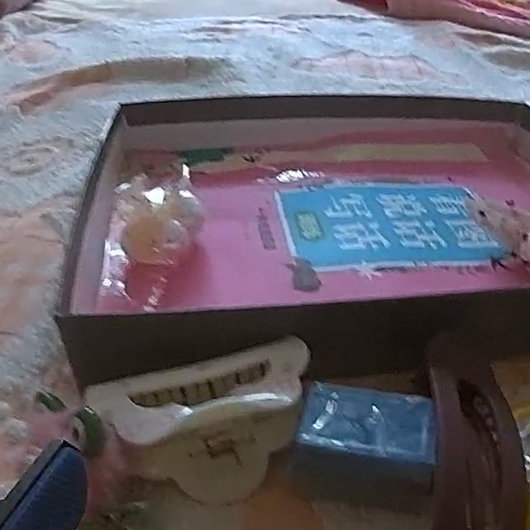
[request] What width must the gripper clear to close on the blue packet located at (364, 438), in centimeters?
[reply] Roughly 4.1 centimeters.
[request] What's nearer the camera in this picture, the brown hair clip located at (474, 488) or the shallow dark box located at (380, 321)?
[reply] The brown hair clip.
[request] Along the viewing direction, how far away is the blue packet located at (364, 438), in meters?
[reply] Roughly 0.165 meters.
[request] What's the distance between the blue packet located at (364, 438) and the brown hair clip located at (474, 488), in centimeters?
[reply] Roughly 3.6 centimeters.
